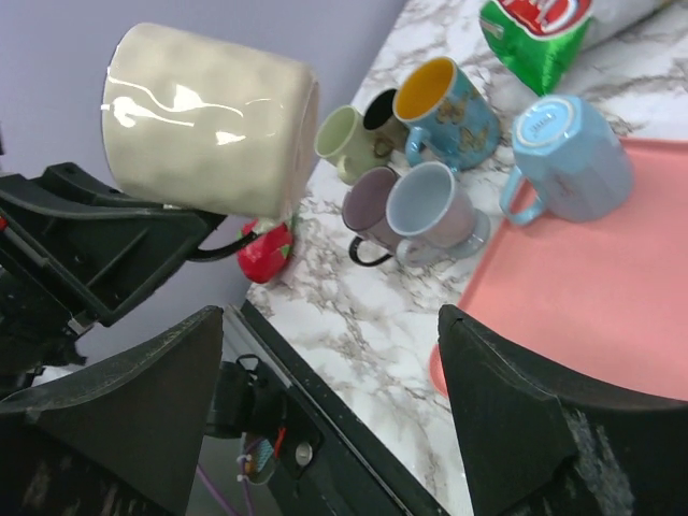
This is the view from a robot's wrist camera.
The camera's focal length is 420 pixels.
Relative to the point where the closed fingertips meet, find the position of the mug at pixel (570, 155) along the camera axes x forward, y right, z up. Give the answer in cm.
(18.9, 18.7, 10.4)

